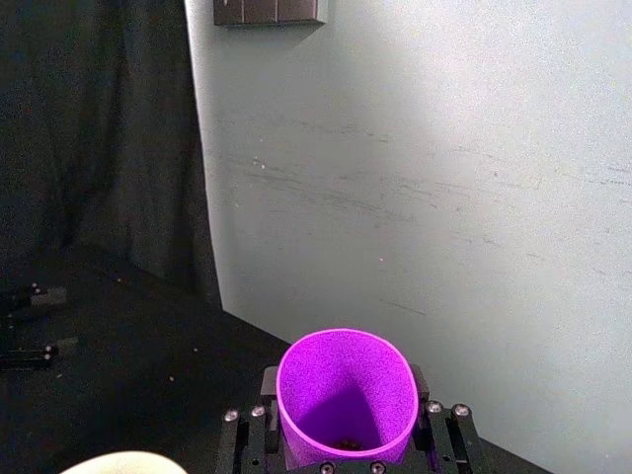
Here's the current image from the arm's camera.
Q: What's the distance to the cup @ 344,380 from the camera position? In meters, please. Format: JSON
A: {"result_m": 0.165}
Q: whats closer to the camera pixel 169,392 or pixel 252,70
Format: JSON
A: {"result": "pixel 169,392"}
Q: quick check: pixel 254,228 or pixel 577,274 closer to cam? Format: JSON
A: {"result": "pixel 577,274"}
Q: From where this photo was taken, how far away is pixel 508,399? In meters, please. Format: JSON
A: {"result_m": 0.727}
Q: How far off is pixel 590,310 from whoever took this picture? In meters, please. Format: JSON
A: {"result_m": 0.607}
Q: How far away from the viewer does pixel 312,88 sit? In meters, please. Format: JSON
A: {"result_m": 0.779}
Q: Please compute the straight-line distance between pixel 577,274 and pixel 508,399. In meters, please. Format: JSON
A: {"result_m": 0.281}
